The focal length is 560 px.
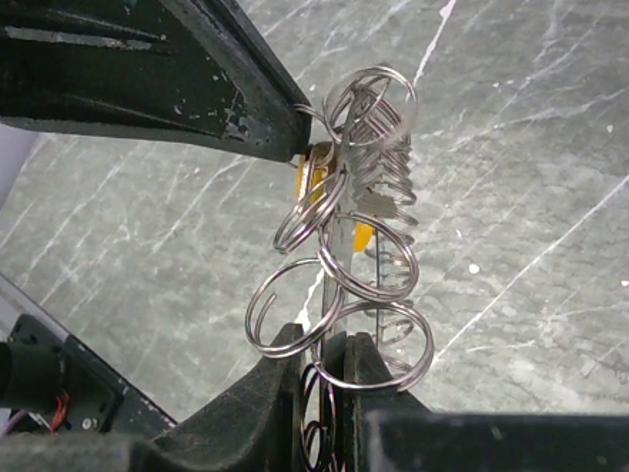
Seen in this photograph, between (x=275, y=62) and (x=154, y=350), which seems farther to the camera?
(x=154, y=350)

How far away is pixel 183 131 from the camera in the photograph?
0.485 feet

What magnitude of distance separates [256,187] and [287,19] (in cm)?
18.1

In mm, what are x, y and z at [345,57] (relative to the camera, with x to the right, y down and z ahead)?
(29, -161, 519)

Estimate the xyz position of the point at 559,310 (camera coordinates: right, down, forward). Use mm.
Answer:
(159, 48, 350)

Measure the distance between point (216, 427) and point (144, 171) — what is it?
0.575m

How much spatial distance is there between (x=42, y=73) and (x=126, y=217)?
19.07 inches

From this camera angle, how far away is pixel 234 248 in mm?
518

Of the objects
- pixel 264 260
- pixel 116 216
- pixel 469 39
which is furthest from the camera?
pixel 116 216

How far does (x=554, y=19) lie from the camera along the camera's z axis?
0.418m

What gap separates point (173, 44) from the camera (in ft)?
0.445

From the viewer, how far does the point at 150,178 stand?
0.614 metres

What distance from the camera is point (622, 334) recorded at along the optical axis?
1.070 ft

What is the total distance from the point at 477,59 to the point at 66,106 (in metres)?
0.366

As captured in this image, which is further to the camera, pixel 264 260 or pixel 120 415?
pixel 120 415

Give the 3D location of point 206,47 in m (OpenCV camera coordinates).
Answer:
(-0.024, -0.043, 0.132)

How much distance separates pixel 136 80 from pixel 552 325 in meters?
0.301

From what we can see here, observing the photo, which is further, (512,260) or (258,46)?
(512,260)

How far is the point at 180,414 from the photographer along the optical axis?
493 millimetres

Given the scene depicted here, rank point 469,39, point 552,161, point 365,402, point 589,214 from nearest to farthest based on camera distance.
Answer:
point 365,402 < point 589,214 < point 552,161 < point 469,39

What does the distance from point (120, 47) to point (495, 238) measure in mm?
309

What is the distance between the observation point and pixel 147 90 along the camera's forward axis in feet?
0.477

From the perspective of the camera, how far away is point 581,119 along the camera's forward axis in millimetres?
383
